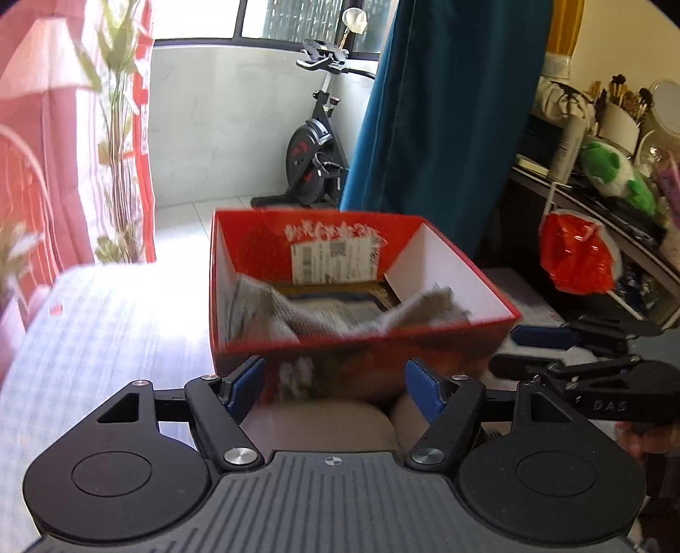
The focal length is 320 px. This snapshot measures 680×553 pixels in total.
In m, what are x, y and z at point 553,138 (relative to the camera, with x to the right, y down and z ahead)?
(0.468, -0.319, 0.505)

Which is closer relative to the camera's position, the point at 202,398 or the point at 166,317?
the point at 202,398

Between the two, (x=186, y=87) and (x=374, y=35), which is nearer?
(x=186, y=87)

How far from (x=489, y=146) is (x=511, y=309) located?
310 millimetres

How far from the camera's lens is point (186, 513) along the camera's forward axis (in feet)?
0.130

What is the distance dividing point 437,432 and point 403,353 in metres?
0.200

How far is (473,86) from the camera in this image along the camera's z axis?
39.8 centimetres

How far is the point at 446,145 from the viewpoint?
1.545ft

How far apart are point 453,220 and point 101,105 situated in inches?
29.70

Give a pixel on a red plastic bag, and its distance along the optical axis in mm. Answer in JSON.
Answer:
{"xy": [578, 255], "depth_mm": 414}

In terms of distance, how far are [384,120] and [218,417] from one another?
47.4 centimetres

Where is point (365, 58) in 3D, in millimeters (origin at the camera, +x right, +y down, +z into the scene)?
(194, -1413, 1594)

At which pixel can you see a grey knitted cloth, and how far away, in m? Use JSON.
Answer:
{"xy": [272, 311], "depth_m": 0.302}

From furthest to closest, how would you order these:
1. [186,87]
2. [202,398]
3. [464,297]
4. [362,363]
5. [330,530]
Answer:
[186,87] > [464,297] > [362,363] > [202,398] > [330,530]

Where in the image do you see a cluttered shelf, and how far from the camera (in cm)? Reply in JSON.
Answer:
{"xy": [595, 183], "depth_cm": 46.7}

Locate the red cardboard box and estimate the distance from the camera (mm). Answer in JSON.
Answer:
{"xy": [366, 340], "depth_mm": 239}

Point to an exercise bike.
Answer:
[315, 158]

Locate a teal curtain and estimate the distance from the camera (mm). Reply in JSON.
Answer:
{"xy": [446, 128], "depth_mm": 451}

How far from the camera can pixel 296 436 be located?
0.220 m

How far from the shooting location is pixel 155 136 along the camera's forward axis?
1478 millimetres

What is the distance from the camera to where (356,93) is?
1.514 metres

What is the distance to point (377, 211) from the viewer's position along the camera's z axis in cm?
53.6

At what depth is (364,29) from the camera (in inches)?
61.53
